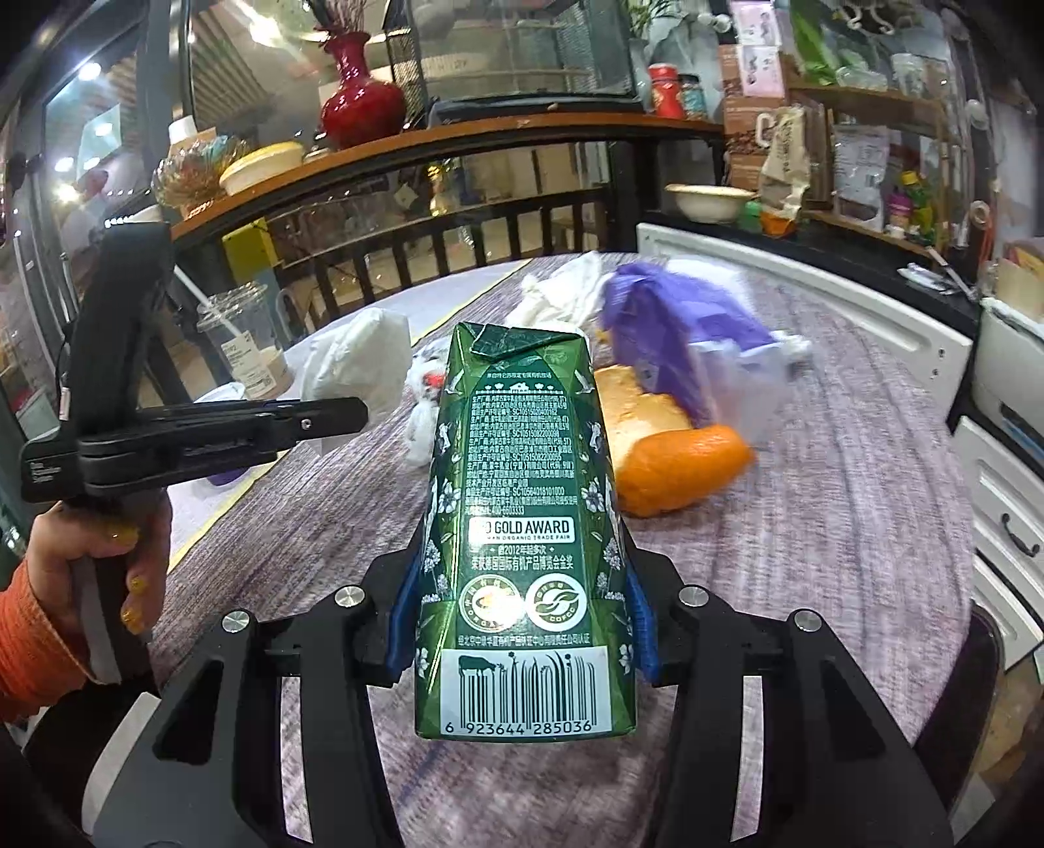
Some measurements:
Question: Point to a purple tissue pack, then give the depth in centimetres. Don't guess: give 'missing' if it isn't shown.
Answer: (672, 340), 20.8 cm

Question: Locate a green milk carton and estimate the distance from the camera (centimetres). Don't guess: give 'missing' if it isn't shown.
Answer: (522, 521), 8.8 cm

